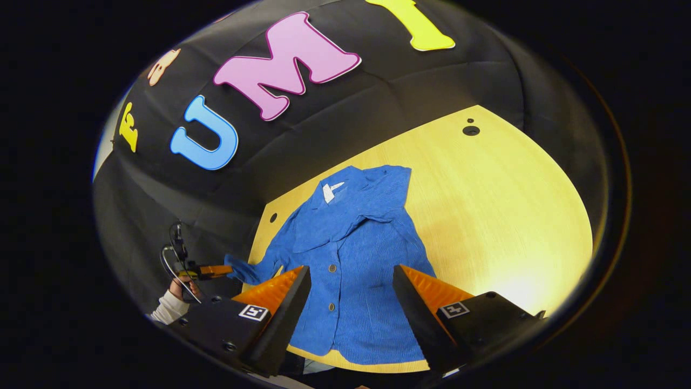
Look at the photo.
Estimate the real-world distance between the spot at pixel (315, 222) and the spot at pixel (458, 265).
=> 41.6 cm
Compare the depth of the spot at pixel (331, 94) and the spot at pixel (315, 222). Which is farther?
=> the spot at pixel (315, 222)
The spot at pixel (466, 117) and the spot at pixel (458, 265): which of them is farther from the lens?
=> the spot at pixel (466, 117)
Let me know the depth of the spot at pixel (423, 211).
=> 34.7 cm
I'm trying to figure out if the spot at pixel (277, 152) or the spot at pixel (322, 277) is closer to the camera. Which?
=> the spot at pixel (322, 277)
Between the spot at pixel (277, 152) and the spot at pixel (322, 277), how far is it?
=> 50.2 cm
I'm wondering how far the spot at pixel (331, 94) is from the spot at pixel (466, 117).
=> 44.7 cm
